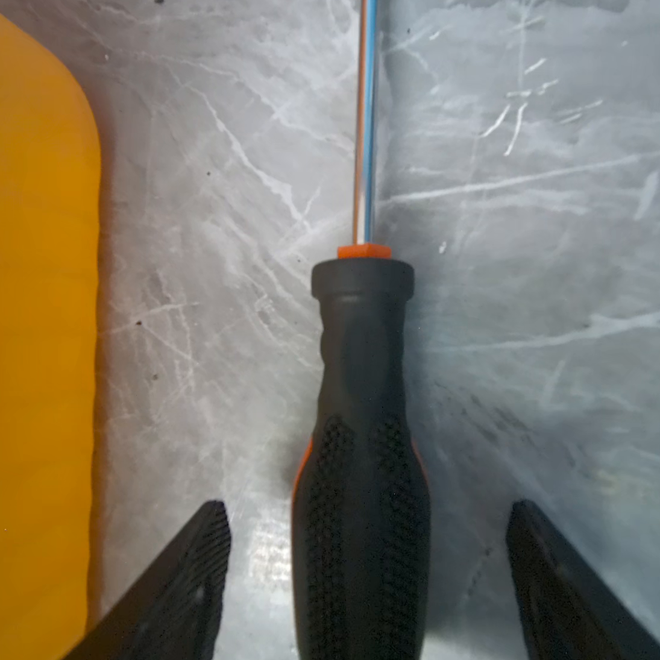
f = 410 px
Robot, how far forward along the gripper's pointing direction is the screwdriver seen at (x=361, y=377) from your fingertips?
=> In the pointing direction, the distance still to close between the jaws and the screwdriver seen at (x=361, y=377) is 0.009 metres.
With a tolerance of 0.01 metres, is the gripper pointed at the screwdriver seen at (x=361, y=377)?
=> No
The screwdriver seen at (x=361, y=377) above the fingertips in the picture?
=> Yes.
